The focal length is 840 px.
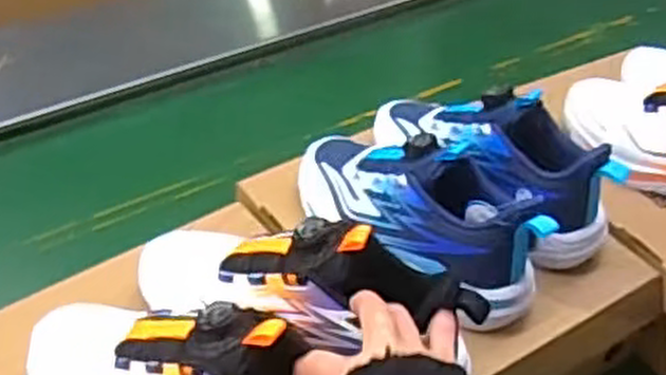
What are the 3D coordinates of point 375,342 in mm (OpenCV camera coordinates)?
(24, 86, 467)

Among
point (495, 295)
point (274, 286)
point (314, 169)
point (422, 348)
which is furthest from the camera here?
point (314, 169)

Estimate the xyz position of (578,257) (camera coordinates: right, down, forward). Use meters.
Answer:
(0.204, 0.058, 0.698)

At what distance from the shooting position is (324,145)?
0.754 m

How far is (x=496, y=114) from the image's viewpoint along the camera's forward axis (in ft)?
2.281

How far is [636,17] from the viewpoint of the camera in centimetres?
127.1

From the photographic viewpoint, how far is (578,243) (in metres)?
0.692

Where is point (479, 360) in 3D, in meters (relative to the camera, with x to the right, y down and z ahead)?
(0.110, 0.130, 0.635)

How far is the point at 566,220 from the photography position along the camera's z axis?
2.167 ft

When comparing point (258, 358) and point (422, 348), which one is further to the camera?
point (258, 358)

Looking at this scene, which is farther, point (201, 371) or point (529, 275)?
point (529, 275)

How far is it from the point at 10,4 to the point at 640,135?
1.530 meters

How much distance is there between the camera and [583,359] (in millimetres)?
706

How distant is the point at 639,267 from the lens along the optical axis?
70.2 centimetres

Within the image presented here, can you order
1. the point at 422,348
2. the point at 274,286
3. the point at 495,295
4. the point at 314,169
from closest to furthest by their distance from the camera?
the point at 422,348 → the point at 274,286 → the point at 495,295 → the point at 314,169

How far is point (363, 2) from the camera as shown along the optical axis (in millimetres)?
1288

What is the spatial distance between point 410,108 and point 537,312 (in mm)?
237

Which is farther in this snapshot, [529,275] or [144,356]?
[529,275]

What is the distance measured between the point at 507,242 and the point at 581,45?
2.214 feet

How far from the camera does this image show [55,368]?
57.0 centimetres

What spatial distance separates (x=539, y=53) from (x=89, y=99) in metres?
0.633

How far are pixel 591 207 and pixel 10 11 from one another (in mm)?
1563

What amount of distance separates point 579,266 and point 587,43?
60.1 cm
